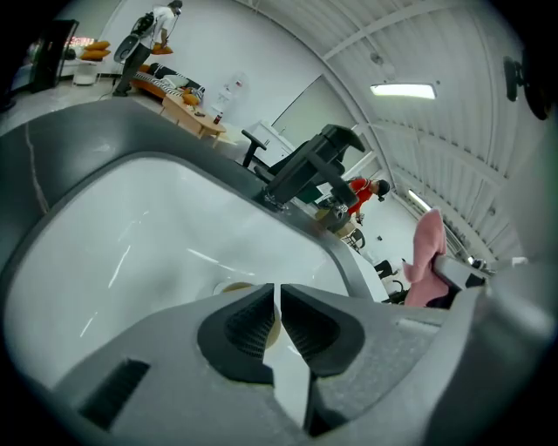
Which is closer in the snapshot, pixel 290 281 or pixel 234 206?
pixel 234 206

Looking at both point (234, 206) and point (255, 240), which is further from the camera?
point (255, 240)

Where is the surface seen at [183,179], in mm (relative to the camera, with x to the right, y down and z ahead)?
(-141, -58, 164)

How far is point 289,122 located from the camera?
8.882 feet

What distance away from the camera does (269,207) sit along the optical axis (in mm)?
235

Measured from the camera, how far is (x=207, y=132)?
3.997 feet

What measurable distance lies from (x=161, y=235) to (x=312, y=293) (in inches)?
9.19

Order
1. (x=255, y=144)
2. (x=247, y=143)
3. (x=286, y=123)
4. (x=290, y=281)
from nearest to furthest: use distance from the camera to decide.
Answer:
(x=290, y=281) → (x=255, y=144) → (x=247, y=143) → (x=286, y=123)

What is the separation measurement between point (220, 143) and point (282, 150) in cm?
143.6

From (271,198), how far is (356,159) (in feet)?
14.796

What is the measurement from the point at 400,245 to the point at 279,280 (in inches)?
216.48

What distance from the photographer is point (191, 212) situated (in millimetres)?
189

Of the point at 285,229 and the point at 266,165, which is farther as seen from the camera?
the point at 266,165

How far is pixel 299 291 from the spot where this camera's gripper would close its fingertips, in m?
0.023

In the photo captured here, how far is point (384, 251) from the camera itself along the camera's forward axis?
4056 millimetres

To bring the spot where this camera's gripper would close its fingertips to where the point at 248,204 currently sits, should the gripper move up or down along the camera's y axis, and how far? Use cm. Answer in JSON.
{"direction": "up", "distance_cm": 7.9}

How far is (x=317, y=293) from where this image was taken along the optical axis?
8.2cm

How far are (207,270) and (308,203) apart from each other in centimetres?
353.2

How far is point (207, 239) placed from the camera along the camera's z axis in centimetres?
21.6

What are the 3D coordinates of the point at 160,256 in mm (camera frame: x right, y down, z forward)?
(-191, 60, 166)

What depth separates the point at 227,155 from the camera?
1.868m

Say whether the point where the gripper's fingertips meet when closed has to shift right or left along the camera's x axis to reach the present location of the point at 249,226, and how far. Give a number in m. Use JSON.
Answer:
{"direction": "left", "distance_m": 0.061}

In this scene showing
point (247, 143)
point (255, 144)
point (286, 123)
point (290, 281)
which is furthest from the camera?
point (286, 123)

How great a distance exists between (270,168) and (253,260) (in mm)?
1007

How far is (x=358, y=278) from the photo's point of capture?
34.4 cm

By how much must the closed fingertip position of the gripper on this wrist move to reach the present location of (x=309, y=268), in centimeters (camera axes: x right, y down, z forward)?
(7.1, 7.5, 21.4)

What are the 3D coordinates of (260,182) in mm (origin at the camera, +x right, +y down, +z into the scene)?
(-41, -79, 275)
